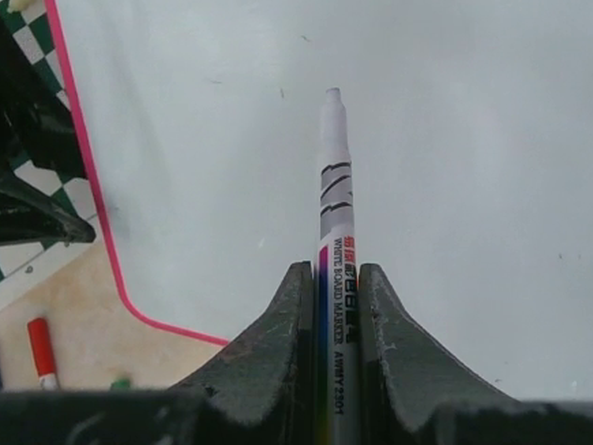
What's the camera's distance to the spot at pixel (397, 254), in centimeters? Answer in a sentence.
The camera sees the spot at pixel (397, 254) at a depth of 30.9 cm.
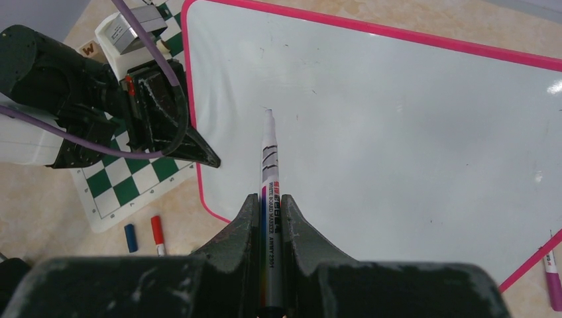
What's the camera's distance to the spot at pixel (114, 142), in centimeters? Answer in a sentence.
The camera sees the spot at pixel (114, 142) at a depth of 47.3 cm.
